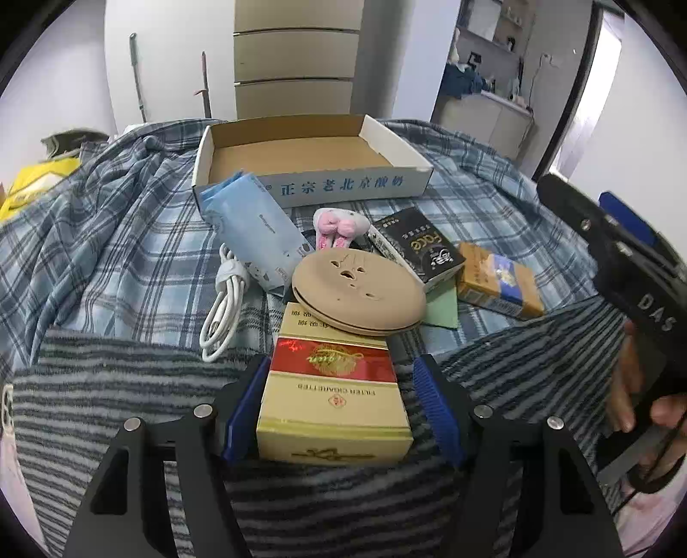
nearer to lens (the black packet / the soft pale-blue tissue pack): the soft pale-blue tissue pack
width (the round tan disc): 72 mm
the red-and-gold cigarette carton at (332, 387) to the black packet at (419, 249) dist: 125 mm
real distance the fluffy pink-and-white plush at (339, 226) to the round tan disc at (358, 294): 82 mm
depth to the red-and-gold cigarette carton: 93 mm
